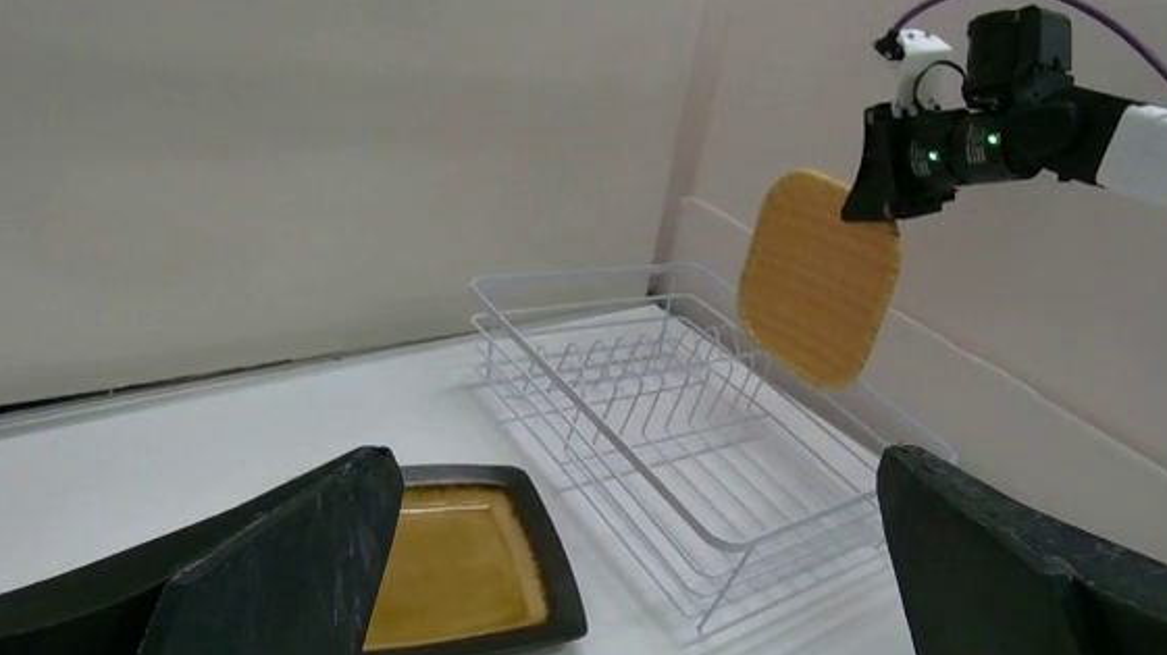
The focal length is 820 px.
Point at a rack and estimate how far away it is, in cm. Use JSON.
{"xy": [724, 479], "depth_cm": 81.9}
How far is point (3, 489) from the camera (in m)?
0.574
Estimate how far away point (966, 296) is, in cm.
87.6
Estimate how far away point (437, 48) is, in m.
0.767
